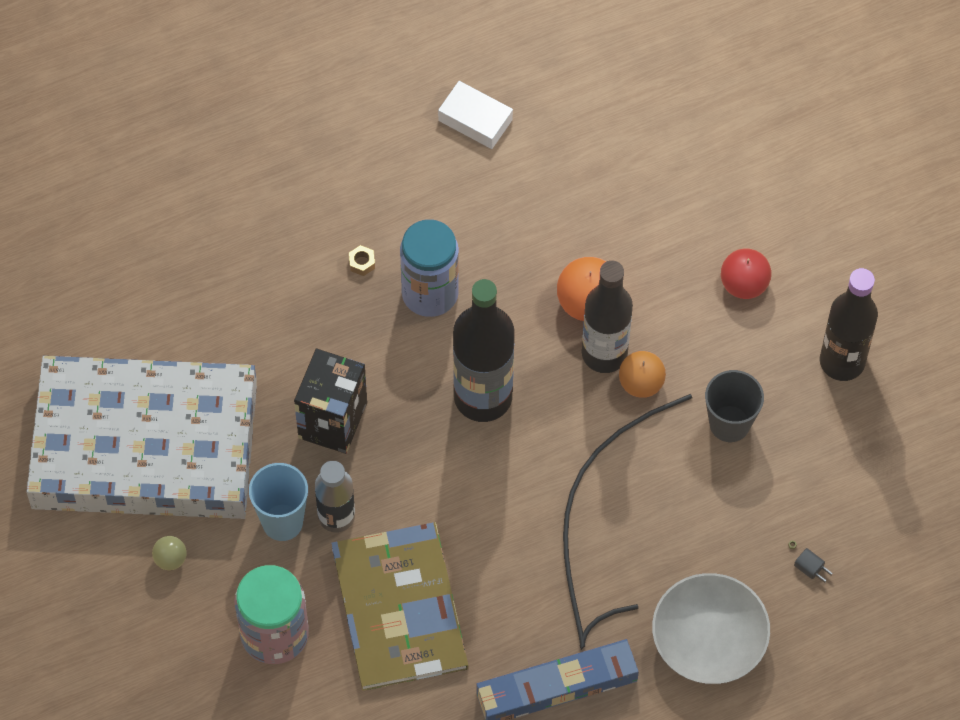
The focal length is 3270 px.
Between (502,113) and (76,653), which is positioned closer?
(76,653)

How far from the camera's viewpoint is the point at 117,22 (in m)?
4.447

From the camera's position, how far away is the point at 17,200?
4.328 m

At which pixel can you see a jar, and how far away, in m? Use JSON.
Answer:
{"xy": [429, 268], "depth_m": 4.132}

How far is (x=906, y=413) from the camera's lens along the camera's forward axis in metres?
4.200

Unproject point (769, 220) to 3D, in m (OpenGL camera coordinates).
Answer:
(0.382, 0.184, -4.320)

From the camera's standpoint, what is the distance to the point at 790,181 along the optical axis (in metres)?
4.345

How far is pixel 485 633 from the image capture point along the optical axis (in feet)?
13.346

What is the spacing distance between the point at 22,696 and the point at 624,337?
34.52 inches

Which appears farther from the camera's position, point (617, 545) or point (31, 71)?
point (31, 71)

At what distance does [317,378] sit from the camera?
13.409ft

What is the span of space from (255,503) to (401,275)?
0.368 meters

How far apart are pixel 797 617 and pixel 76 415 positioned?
94.2 centimetres

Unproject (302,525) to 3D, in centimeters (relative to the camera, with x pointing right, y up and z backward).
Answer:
(-22.4, -20.9, -412.6)

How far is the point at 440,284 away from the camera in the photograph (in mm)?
4172

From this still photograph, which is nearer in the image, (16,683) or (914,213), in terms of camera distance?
(16,683)

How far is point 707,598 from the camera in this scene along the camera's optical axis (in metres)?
4.078

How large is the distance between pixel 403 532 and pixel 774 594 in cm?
47.1
